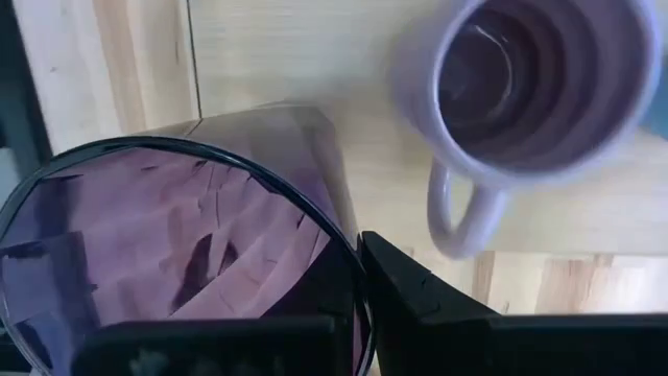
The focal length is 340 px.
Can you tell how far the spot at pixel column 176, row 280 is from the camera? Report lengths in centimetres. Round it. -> Approx. 13 centimeters
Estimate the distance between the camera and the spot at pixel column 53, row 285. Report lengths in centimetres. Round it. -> Approx. 10 centimeters
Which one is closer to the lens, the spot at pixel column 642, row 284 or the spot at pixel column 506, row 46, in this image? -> The spot at pixel column 506, row 46
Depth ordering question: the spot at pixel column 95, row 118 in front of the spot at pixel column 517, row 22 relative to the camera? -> No
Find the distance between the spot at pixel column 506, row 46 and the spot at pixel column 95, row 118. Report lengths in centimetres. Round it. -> Approx. 33 centimeters
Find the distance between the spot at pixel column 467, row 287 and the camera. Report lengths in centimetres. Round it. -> Approx. 31 centimeters
